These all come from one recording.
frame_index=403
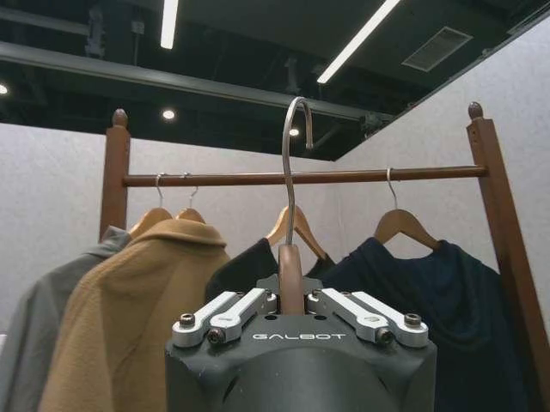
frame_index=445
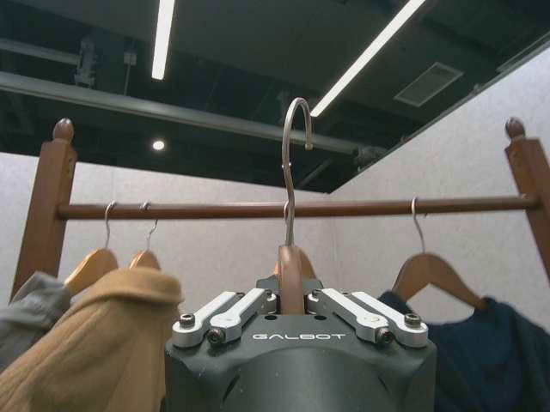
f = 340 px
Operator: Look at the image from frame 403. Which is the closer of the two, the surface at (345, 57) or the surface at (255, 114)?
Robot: The surface at (345, 57).
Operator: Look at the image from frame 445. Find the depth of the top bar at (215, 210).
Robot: 1.6 feet.
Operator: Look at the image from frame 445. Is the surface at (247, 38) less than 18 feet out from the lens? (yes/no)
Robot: Yes.
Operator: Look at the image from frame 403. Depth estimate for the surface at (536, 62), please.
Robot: 4.5 feet.
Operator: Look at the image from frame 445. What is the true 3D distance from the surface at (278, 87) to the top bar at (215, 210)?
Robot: 13.9 feet.
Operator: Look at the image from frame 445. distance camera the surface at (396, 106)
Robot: 13.8 feet.
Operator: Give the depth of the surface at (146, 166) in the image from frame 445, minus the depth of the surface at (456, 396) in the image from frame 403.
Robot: 15.1 feet.
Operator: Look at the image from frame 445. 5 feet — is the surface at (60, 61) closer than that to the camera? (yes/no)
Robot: No.
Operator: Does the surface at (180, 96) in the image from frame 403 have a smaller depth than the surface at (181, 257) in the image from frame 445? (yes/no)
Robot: No.
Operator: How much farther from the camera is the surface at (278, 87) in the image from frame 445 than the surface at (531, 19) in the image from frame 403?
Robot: 3.6 feet.
